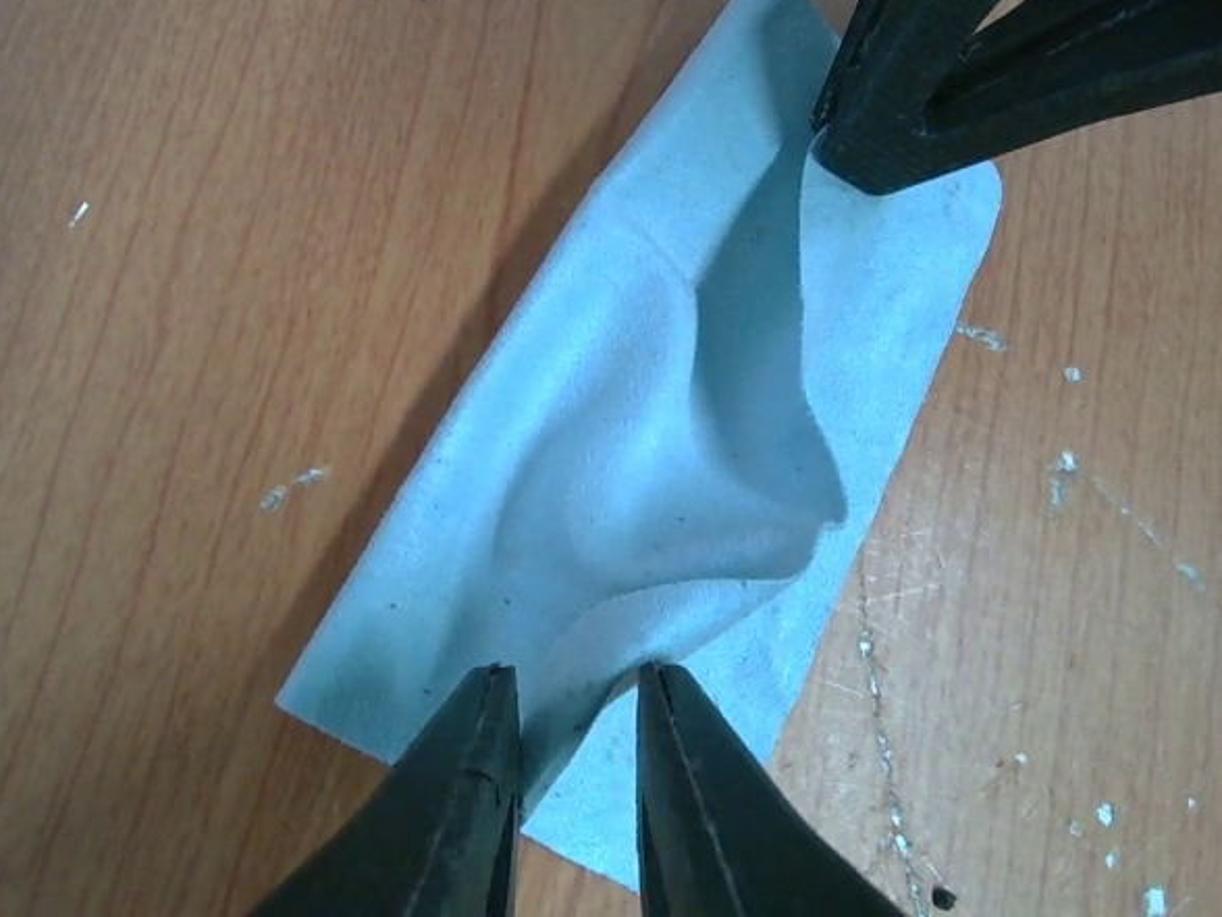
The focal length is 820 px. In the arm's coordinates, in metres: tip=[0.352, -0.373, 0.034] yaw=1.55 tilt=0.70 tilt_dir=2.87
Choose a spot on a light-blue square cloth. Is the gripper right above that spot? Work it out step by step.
Light-blue square cloth: pixel (678, 398)
Going straight down, the gripper lands at: (564, 711)
Gap right in the picture ≈ 0.019 m
Gap up in the picture ≈ 0.044 m
Picture right, in the arm's axes = (cos(yaw), sin(yaw)) = (cos(1.55), sin(1.55)) = (0.021, 1.000)
Picture up, in the arm's axes = (-sin(yaw), cos(yaw)) = (-1.000, 0.021)
Move = gap right · picture right + gap up · picture up = 0.019 · (0.021, 1.000) + 0.044 · (-1.000, 0.021) = (-0.044, 0.020) m
New position = tip + move = (0.352, -0.373) + (-0.044, 0.020) = (0.308, -0.353) m
Length of the move = √((-0.044)² + 0.020²) = 0.048 m
Lined up (within 0.02 m)? 0.048 ≥ 0.02, so no
